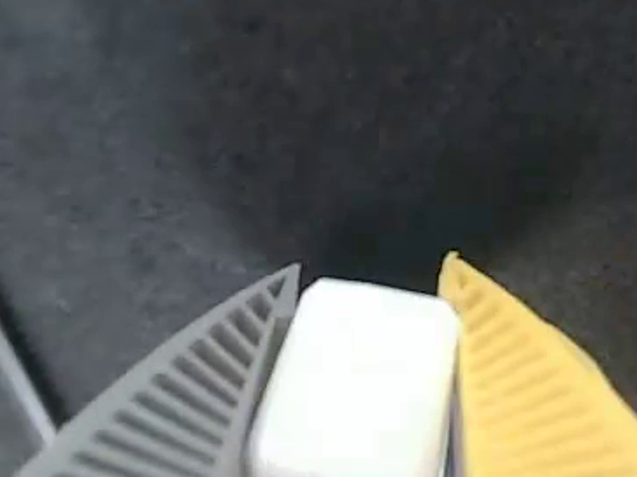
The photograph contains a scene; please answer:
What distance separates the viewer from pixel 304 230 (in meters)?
0.123

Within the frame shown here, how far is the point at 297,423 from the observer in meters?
0.098

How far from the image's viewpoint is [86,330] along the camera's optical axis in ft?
0.443

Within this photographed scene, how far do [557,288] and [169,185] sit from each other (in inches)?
2.45

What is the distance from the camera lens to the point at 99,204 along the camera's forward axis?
0.403 ft

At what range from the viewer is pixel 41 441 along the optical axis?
14.8 cm

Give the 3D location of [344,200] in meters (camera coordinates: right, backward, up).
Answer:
(0.004, -0.120, 0.006)

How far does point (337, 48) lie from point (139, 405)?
0.172 ft

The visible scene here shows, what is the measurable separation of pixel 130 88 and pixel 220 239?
27 mm

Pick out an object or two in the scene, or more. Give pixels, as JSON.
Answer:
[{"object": "white block", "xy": [353, 405]}]

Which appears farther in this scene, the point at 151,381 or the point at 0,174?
the point at 0,174

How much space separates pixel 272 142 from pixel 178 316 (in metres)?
0.035

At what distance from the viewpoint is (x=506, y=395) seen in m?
0.098

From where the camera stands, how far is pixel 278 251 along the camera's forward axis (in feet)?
0.410

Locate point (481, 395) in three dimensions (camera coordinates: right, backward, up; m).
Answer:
(0.020, -0.099, -0.019)

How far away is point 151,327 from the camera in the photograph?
0.134 metres
